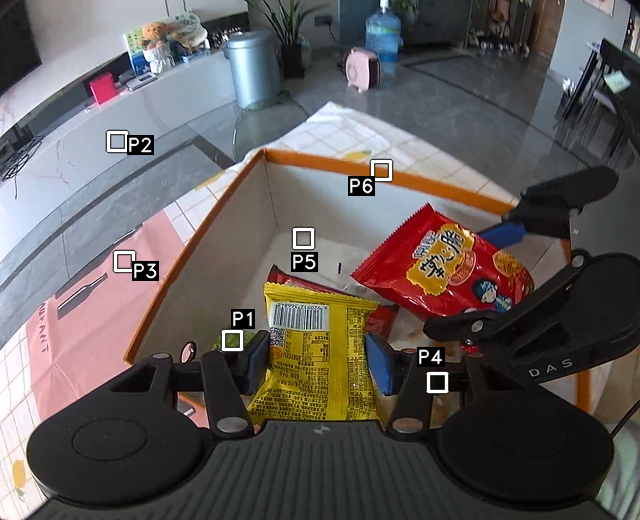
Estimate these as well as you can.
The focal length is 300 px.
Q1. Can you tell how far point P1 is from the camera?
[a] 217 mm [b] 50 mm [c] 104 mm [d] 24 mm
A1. a

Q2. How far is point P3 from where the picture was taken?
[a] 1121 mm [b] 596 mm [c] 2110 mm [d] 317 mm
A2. d

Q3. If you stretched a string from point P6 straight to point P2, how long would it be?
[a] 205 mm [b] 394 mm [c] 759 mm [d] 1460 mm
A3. d

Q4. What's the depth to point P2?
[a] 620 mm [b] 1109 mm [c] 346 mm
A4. b

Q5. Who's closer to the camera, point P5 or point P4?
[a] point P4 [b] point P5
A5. a

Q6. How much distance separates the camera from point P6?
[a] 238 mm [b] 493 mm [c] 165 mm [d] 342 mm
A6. a

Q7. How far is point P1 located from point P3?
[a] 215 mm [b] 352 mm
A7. a

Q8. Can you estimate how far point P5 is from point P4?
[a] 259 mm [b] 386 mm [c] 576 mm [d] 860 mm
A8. a

